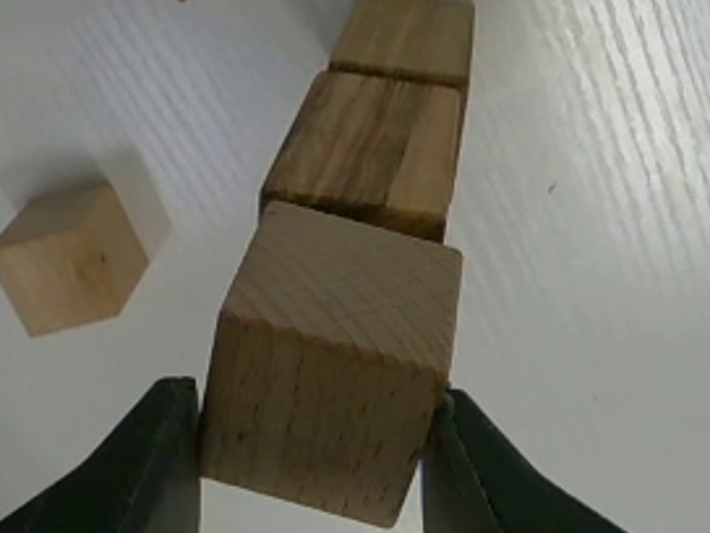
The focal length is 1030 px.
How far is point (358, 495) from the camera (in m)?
0.141
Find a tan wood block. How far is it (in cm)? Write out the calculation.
Location: (69, 259)
Edges: (7, 291), (133, 228)
Apparent size = √((133 - 7)² + (291 - 228)²) = 141 px
Physical size ≈ 4.0 cm
Depth = focal length · physical size / apparent size = 1030 · 4.0 / 141 = 29.2 cm
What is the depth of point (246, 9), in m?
0.268
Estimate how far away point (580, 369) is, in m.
0.307
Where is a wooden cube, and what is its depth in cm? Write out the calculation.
Location: (338, 322)
Edges: (292, 499), (367, 224)
Apparent size = √((367 - 292)² + (499 - 224)²) = 285 px
Physical size ≈ 4.0 cm
Depth = focal length · physical size / apparent size = 1030 · 4.0 / 285 = 14.5 cm
